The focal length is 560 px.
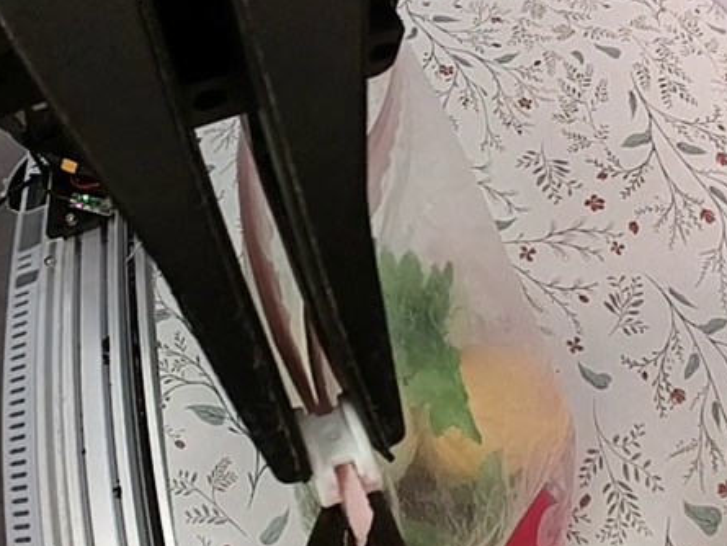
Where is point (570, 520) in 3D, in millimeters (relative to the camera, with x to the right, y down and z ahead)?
(136, 164, 326)

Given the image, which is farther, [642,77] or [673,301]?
[642,77]

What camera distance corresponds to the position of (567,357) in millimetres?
381

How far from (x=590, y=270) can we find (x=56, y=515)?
45.9cm

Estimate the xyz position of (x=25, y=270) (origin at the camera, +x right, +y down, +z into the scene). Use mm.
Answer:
(-334, 3, 483)

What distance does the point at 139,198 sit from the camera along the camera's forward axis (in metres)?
0.062

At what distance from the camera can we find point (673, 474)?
1.071 ft

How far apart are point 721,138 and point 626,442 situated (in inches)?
12.33

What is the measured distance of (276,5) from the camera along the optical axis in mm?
61

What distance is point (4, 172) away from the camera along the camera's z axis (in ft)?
1.830

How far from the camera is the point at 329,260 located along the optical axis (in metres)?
0.067

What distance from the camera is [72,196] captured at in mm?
496

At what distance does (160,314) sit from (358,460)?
0.403 metres

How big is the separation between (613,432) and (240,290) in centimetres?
35.6

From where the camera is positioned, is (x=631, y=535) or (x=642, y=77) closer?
(x=631, y=535)

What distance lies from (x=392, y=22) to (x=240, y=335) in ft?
0.259

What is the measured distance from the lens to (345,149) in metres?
0.066

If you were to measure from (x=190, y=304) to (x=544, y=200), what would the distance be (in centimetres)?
42.4

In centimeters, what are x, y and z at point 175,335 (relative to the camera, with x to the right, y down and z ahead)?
(-15.0, 5.2, 43.0)

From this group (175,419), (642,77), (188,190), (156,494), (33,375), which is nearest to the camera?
(188,190)

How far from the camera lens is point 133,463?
0.381 metres

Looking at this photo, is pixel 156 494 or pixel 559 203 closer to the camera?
pixel 156 494

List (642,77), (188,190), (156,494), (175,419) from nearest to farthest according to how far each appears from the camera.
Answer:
(188,190) → (156,494) → (175,419) → (642,77)
